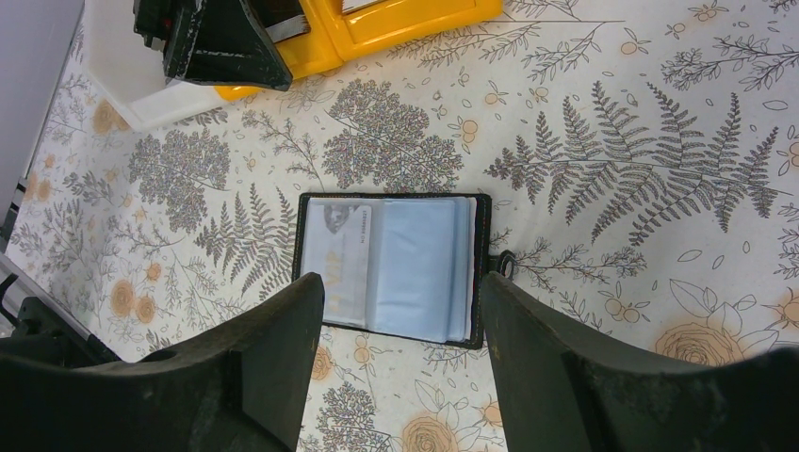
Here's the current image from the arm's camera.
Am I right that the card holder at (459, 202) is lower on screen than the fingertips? No.
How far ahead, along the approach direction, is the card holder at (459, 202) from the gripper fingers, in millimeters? The card holder at (459, 202): 110 millimeters.
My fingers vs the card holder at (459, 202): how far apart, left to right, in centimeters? Roughly 3.9 centimeters to the right.
